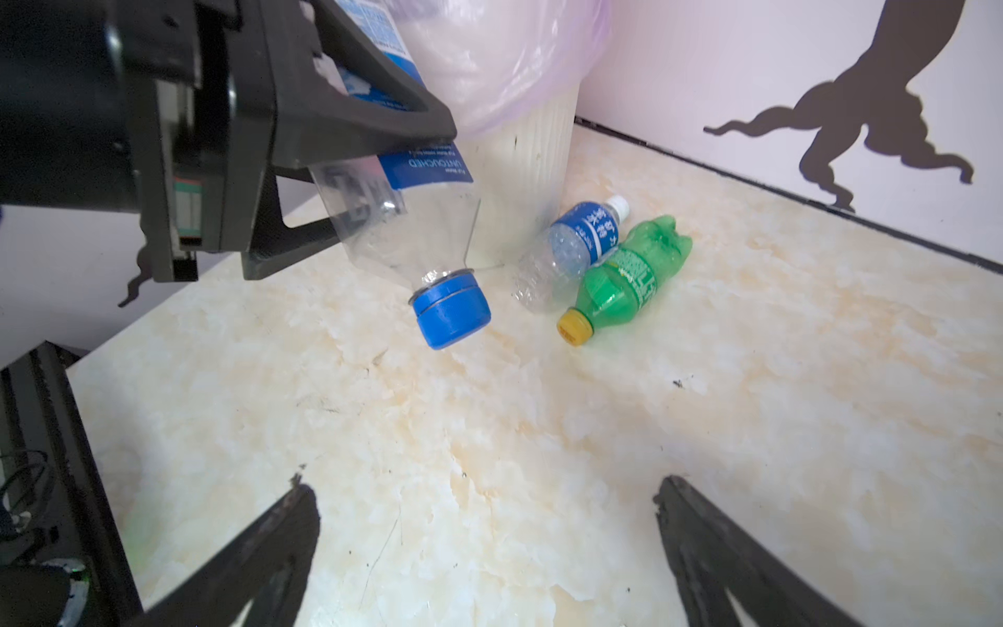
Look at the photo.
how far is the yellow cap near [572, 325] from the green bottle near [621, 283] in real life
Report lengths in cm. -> 5.7 centimetres
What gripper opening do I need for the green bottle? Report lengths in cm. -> 5.2 centimetres
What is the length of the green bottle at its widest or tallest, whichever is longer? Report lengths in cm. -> 15.1 centimetres
